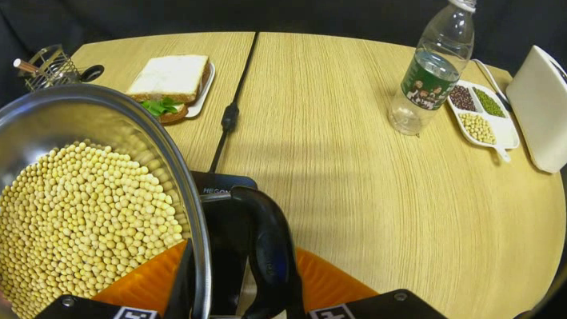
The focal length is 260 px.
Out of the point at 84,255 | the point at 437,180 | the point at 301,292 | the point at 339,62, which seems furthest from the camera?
the point at 339,62

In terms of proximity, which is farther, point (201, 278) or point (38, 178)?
point (38, 178)

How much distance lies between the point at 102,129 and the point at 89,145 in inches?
1.33

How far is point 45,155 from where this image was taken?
161 millimetres

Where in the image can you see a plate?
(207, 85)

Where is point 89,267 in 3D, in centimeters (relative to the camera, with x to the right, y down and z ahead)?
(-13.2, 9.6, 13.1)

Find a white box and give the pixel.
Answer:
(549, 109)

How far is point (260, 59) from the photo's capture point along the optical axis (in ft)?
1.098

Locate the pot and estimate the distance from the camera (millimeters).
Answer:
(37, 120), 136 millimeters

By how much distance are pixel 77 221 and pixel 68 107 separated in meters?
0.103

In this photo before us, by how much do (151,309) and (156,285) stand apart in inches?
0.73

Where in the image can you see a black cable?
(232, 109)

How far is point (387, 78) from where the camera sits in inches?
13.06

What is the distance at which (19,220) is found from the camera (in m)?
0.128

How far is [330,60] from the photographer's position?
345 mm

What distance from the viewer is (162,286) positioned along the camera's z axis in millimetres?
86

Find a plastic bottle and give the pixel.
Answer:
[432, 65]

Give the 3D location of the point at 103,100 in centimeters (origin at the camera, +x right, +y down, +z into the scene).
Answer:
(-11.7, -4.3, 13.3)

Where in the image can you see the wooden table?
(372, 216)

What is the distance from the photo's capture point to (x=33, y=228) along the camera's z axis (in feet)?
0.430

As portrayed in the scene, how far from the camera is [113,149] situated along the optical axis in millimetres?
176

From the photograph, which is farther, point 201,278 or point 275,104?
point 275,104

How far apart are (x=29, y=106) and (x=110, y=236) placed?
0.138m
